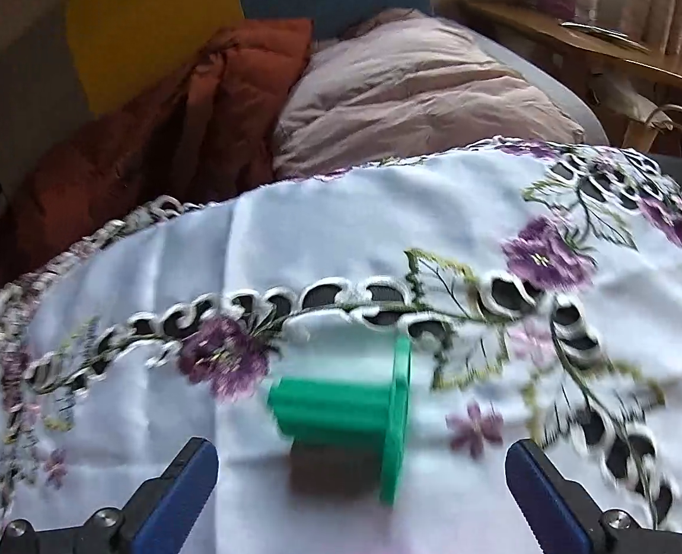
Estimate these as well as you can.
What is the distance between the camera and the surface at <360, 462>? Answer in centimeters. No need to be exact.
15 cm
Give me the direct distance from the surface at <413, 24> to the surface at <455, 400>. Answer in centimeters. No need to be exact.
58 cm
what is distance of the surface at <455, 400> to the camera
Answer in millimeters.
165 mm
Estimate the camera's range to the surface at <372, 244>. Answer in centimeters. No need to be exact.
23 cm
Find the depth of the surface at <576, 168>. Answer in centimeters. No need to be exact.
26 cm
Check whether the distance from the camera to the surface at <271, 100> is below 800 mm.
Yes
